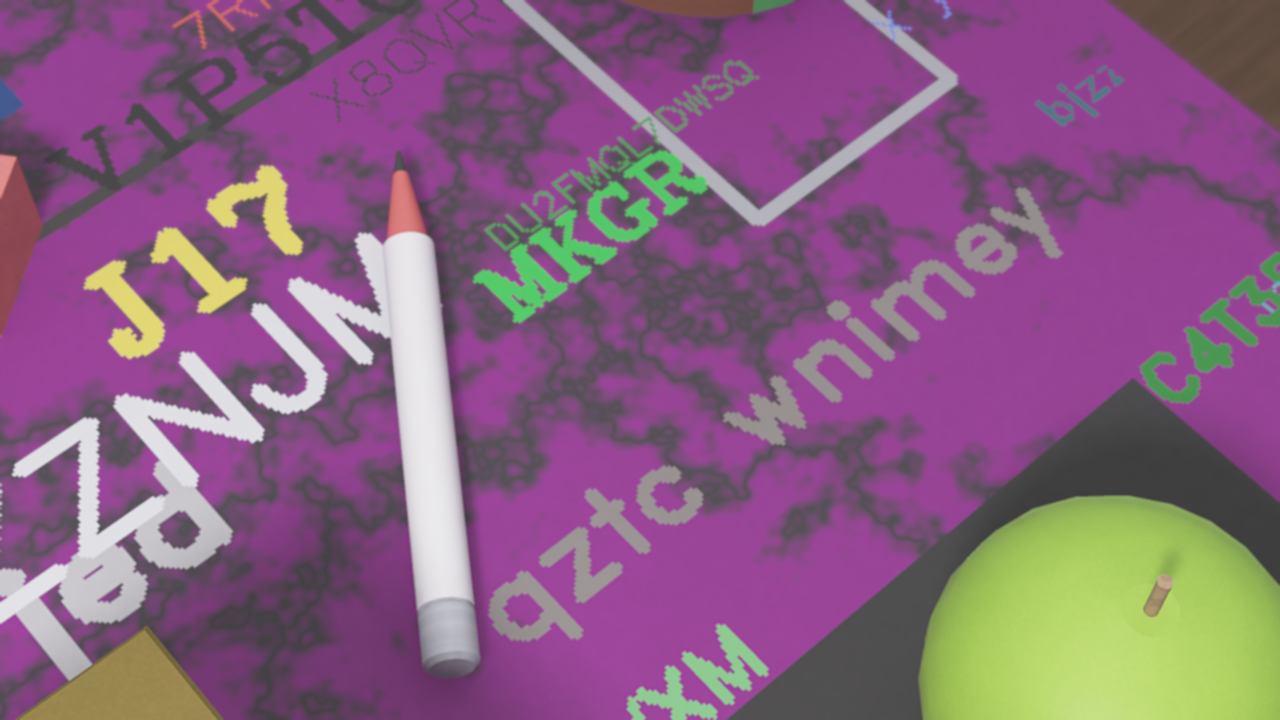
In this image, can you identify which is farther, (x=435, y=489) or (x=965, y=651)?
(x=435, y=489)

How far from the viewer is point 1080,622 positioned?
0.332 m

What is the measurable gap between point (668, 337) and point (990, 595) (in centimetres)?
10.9

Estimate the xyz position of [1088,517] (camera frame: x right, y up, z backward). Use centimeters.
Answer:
(7.4, -2.6, -34.6)

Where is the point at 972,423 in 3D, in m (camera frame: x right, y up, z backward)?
(0.066, -0.013, -0.419)

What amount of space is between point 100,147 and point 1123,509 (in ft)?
0.764

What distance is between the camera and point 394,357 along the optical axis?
1.367ft

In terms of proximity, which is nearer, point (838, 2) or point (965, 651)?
point (965, 651)

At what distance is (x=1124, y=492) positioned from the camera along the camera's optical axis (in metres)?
0.411

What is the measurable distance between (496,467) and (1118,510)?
12.5 cm

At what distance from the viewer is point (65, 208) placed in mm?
444

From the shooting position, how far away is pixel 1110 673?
327mm

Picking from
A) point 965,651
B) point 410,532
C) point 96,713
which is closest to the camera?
point 96,713

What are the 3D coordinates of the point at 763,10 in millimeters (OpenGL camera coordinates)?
(27, 78, -469)

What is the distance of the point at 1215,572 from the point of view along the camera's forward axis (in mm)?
338

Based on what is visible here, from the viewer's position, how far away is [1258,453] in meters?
0.416

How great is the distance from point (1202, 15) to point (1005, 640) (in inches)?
49.45

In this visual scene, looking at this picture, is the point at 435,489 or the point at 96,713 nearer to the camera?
the point at 96,713

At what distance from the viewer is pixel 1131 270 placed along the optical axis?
43.9 cm

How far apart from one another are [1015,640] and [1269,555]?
3.64 inches

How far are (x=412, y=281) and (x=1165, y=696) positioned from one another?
0.173m

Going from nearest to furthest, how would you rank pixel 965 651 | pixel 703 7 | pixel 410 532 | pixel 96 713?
pixel 96 713 → pixel 965 651 → pixel 410 532 → pixel 703 7

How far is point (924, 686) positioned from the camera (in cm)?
35.5
